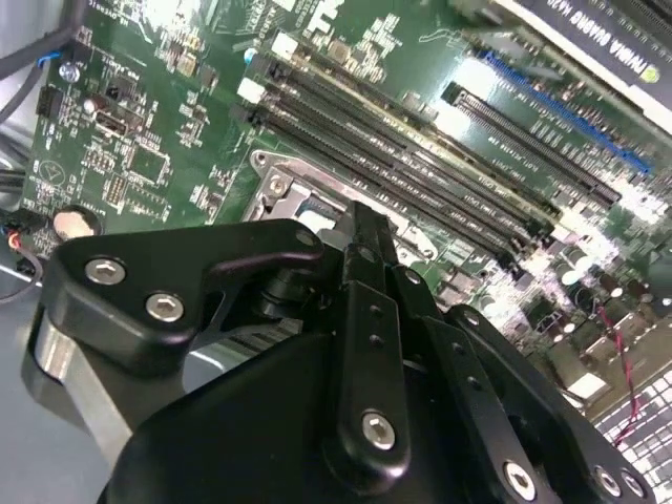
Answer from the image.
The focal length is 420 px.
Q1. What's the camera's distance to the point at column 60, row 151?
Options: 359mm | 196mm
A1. 196mm

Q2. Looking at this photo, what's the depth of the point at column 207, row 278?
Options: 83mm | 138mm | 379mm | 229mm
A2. 83mm

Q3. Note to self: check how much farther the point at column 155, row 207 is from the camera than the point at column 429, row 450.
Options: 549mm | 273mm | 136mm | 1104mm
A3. 136mm

